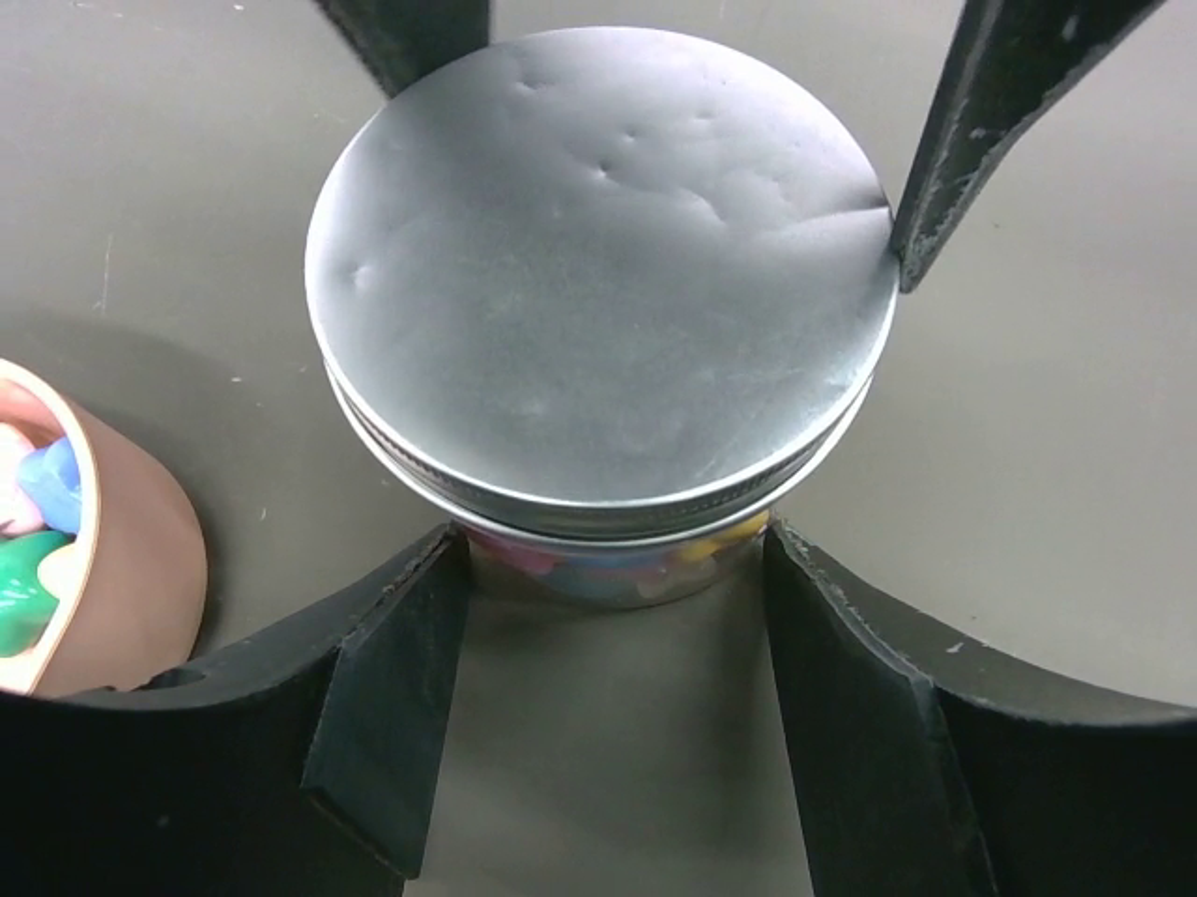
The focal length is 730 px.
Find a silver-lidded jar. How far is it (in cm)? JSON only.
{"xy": [605, 270], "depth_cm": 9.9}
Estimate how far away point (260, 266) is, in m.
0.180
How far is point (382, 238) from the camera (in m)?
0.101
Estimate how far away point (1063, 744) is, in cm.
4.8
